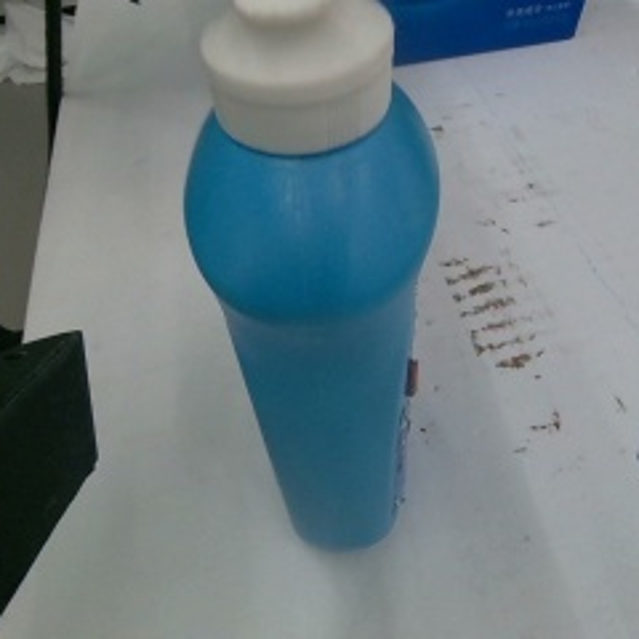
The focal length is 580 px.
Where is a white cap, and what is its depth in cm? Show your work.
Position in the image: (296, 67)
Endpoints: (209, 77), (390, 77)
Size in the image = 390 - 209 = 181 px
Actual size ≈ 2.9 cm
Distance from the camera = focal length · actual size / size in the image = 580 · 2.9 / 181 = 9.3 cm
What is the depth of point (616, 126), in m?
0.368
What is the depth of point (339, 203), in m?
0.098
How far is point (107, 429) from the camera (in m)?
0.266
